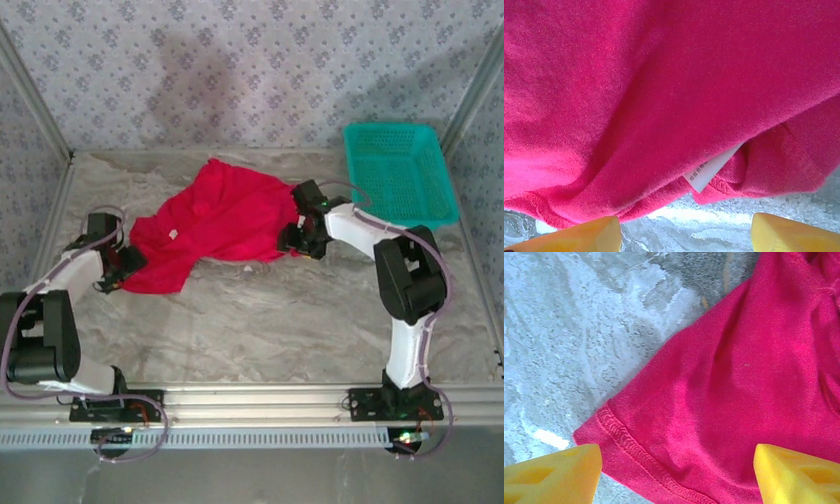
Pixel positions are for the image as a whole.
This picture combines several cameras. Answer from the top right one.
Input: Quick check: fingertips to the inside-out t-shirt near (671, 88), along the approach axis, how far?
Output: Approx. 2.5 cm.
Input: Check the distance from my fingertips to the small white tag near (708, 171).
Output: My estimate: 2.4 cm.
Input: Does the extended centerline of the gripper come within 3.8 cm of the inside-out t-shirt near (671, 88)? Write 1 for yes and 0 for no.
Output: 0
